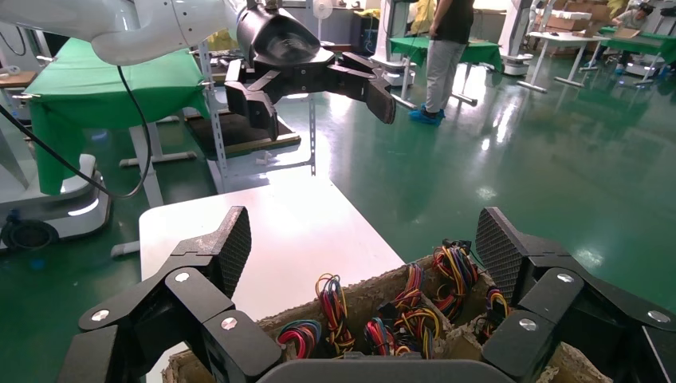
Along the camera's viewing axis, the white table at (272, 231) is 0.96 metres out.
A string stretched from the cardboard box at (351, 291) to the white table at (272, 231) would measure 0.57 metres.
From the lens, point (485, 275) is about 0.45 metres away.
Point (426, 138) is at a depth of 3.26 metres.
